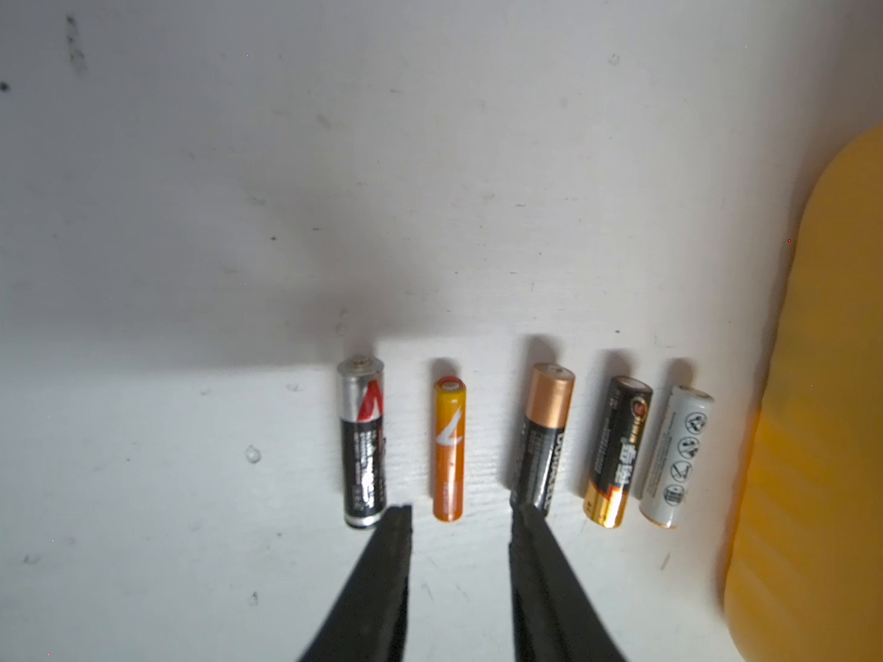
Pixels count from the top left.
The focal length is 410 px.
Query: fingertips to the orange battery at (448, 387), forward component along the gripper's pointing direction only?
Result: Close to 40 mm.
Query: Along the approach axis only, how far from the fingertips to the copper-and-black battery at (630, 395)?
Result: 46 mm ahead.
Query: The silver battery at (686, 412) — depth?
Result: Maybe 146 mm.
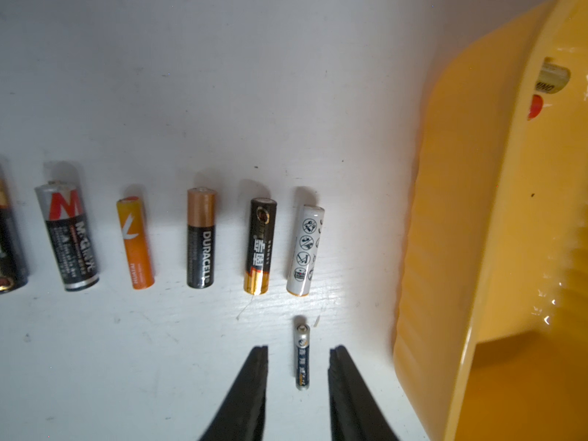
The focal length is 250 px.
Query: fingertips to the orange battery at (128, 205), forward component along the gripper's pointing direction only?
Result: Close to 44 mm.
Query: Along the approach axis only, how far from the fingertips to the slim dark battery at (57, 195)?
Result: 38 mm ahead.
